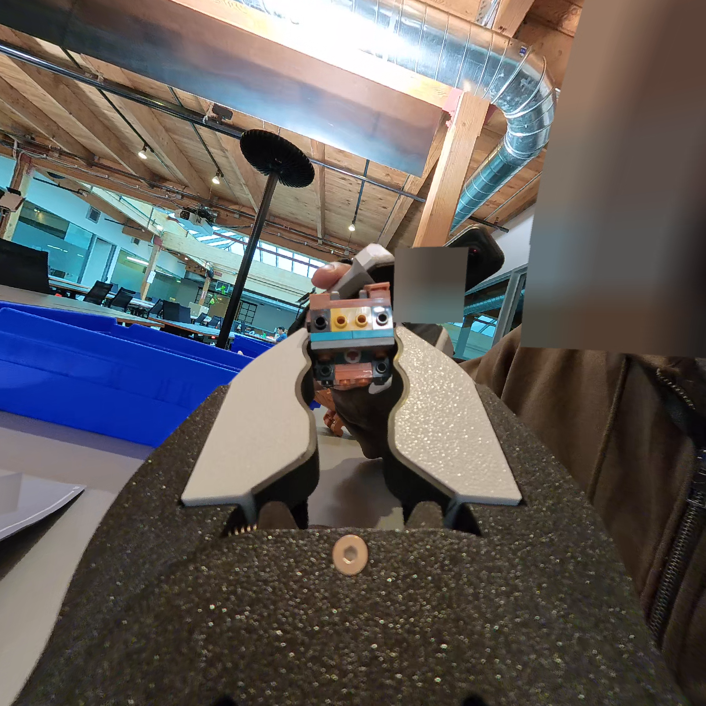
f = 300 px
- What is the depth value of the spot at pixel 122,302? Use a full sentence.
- The spot at pixel 122,302 has a depth from the camera of 498 centimetres.
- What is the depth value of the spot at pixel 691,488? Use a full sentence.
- The spot at pixel 691,488 has a depth from the camera of 18 centimetres.
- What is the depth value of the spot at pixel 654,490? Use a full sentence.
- The spot at pixel 654,490 has a depth from the camera of 20 centimetres.
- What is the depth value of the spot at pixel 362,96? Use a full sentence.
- The spot at pixel 362,96 has a depth from the camera of 204 centimetres.
